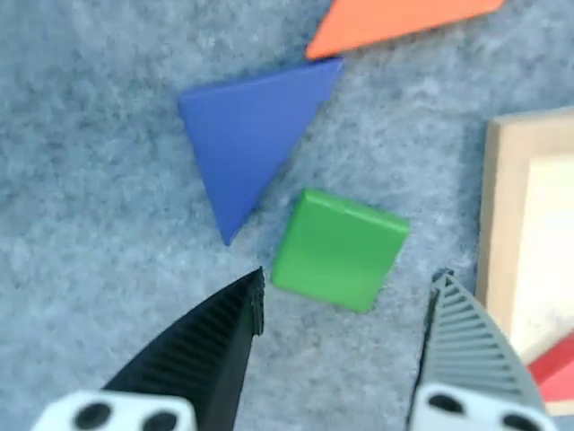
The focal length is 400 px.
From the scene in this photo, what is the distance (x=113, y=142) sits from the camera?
0.12 metres

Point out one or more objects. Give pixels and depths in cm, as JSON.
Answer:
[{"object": "green square", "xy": [340, 250], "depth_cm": 12.8}]

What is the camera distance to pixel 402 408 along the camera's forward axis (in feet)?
0.56

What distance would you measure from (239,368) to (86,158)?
7.9 cm

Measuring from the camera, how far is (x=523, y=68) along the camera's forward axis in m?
0.11

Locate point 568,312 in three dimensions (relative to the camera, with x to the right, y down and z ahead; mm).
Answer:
(101, 34, 146)

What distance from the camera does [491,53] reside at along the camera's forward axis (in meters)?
0.11

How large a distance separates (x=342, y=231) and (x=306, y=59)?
2.00 inches

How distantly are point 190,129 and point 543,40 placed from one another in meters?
0.10

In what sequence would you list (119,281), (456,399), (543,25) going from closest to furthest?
(456,399) → (543,25) → (119,281)

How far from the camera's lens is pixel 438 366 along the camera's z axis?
82 mm

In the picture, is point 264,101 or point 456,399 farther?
point 264,101

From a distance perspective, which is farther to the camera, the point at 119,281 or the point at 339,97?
the point at 119,281

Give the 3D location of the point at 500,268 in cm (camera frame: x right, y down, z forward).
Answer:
(6.9, 1.7, 13.2)

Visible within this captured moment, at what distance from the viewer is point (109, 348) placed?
0.16 meters

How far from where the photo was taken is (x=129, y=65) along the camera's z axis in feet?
0.37

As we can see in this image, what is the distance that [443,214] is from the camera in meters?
0.13

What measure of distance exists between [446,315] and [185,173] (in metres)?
0.09
